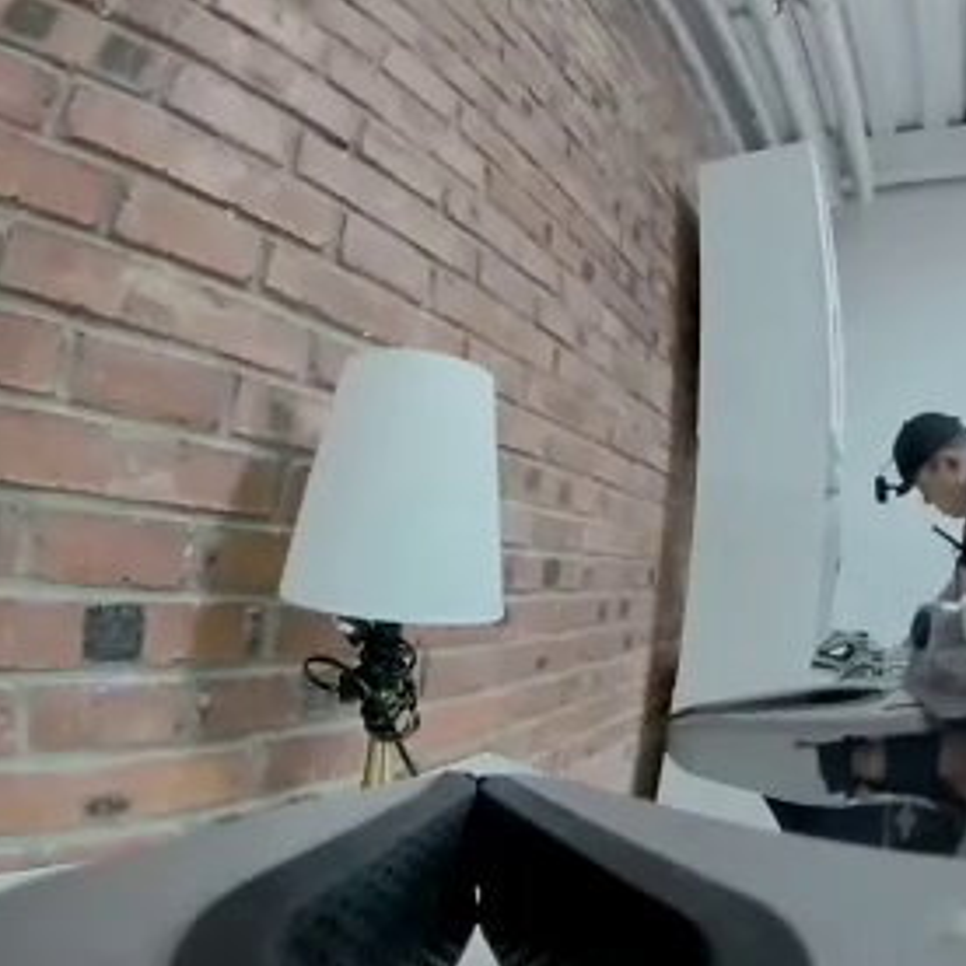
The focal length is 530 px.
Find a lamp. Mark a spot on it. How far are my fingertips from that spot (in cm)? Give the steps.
Where the fingertips would meet: at (513, 764), depth ~ 11.0 cm
Lamp: at (397, 495), depth ~ 32.2 cm
Ahead = object depth - fingertip depth = 32.2 - 11.0 = 21.2 cm
Right of the fingertips ~ -5.7 cm
Down from the fingertips ~ -7.0 cm
Straight-line distance = sqrt(ahead**2 + right**2 + down**2) = sqrt(21.2**2 + (-5.7)**2 + (-7.0)**2) = 23.0 cm
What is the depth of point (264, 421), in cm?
40.0
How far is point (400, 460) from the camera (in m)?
0.33
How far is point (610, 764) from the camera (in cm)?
93.1
